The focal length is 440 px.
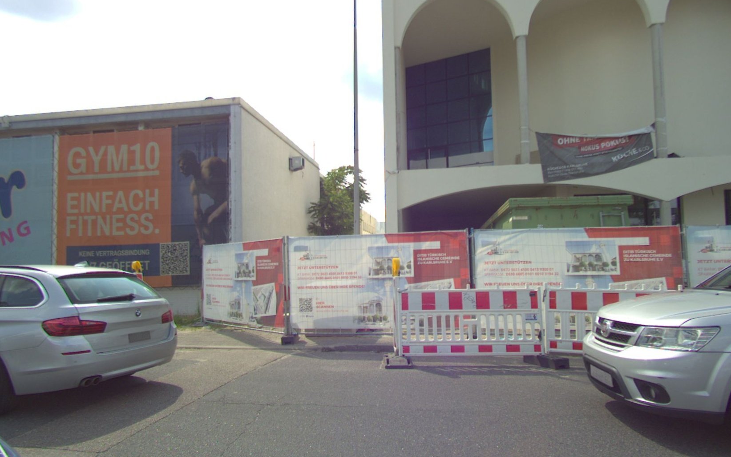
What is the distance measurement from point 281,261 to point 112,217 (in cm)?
1179

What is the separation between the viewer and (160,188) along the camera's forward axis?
16.8 meters

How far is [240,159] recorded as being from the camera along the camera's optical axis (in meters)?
16.2

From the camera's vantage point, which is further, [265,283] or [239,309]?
[239,309]

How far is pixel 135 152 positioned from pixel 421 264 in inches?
544

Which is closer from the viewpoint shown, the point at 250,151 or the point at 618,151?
the point at 618,151

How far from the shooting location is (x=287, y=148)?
21.6m

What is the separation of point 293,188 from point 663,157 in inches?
606

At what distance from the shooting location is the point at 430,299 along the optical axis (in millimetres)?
6552

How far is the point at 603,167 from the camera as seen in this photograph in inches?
577

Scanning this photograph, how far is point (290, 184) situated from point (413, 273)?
14.8 meters

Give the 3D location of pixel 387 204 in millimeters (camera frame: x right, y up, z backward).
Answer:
(750, 794, -15231)

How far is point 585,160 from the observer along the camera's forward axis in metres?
14.9

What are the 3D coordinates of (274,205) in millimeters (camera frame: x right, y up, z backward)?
(-4011, 986, -19543)

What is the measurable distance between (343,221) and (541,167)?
11404 millimetres

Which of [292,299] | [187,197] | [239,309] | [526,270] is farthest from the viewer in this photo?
[187,197]

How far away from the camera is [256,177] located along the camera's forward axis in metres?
17.5

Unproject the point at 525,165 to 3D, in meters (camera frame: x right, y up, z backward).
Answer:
(6.66, 2.55, -18.63)

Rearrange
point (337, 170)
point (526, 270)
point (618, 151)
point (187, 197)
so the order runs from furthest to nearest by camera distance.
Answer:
1. point (337, 170)
2. point (187, 197)
3. point (618, 151)
4. point (526, 270)

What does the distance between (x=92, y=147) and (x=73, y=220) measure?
2.89 meters

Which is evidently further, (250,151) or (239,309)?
(250,151)

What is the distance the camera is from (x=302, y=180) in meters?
24.1

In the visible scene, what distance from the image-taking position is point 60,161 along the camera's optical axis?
1752cm
